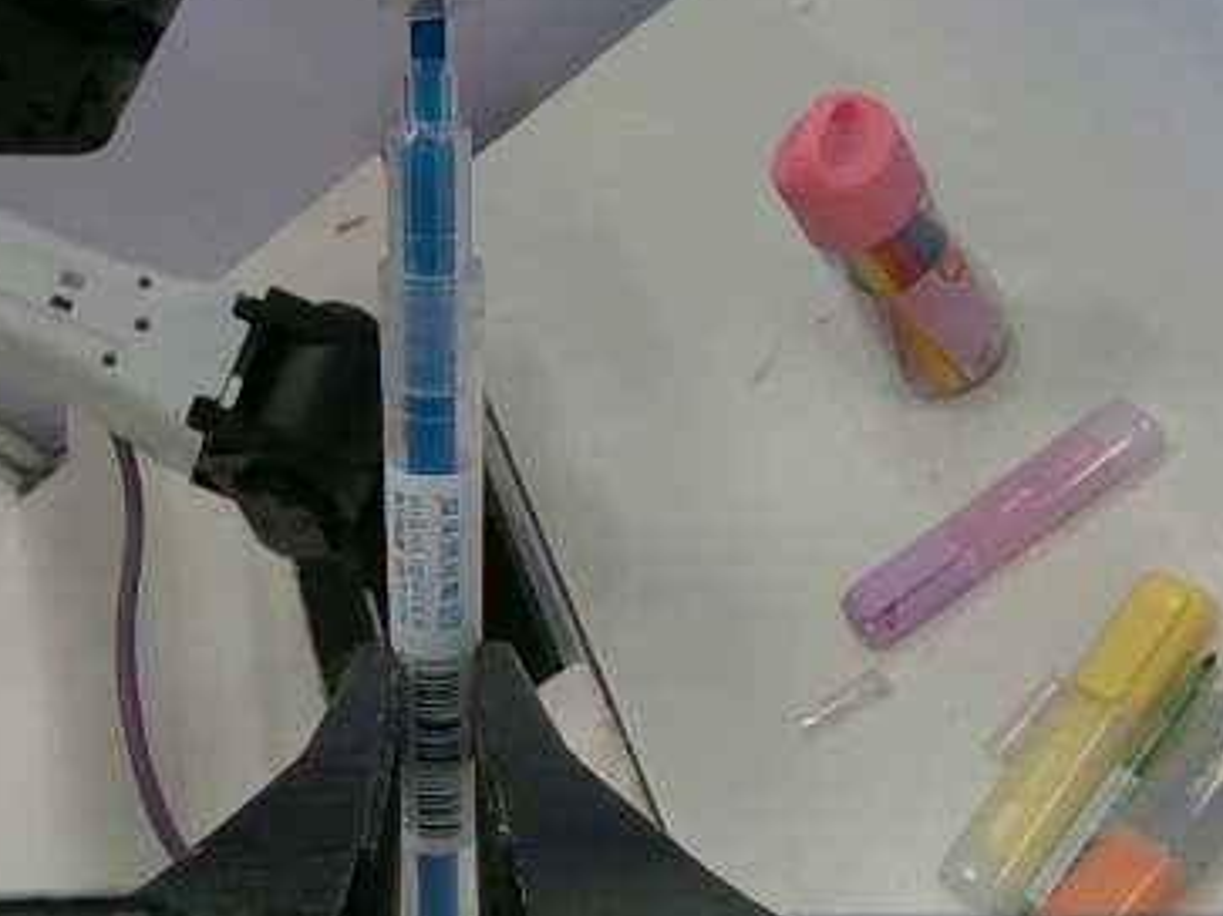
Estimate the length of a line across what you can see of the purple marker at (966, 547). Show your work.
Real span ~ 11.8 cm
Opposite edges: (853, 629), (1149, 417)
Span in the image = sqrt((1149 - 853)**2 + (629 - 417)**2) = 364 px
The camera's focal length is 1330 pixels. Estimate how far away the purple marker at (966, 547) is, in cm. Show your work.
Depth = focal length * real span / span in the image = 1330 * 11.8 / 364 = 43.1 cm
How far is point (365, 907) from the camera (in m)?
0.078
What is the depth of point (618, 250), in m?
0.642
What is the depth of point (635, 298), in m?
0.619
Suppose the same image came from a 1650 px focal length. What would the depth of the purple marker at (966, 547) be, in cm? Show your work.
Depth = focal length * real span / span in the image = 1650 * 11.8 / 364 = 53.5 cm
